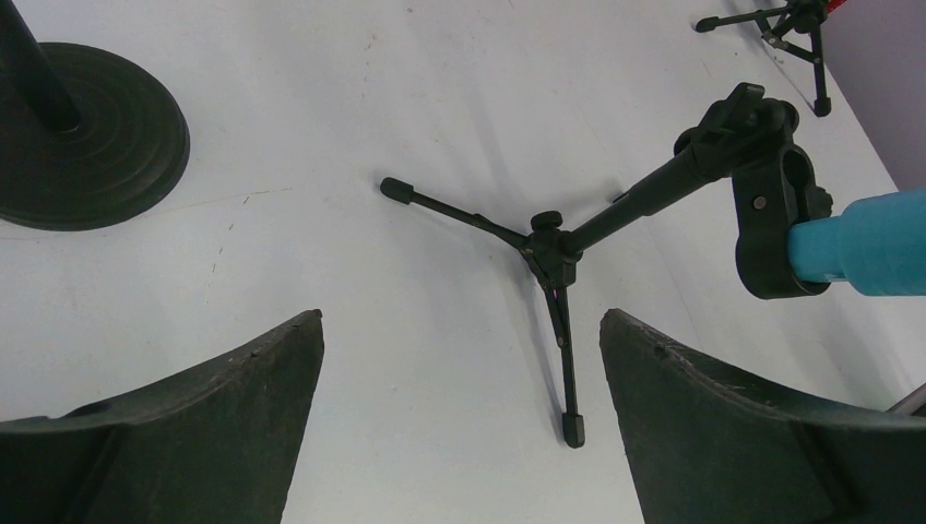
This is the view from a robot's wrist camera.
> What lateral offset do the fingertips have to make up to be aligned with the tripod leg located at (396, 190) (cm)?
4.4 left
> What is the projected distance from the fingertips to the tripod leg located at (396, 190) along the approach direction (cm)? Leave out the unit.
15.5
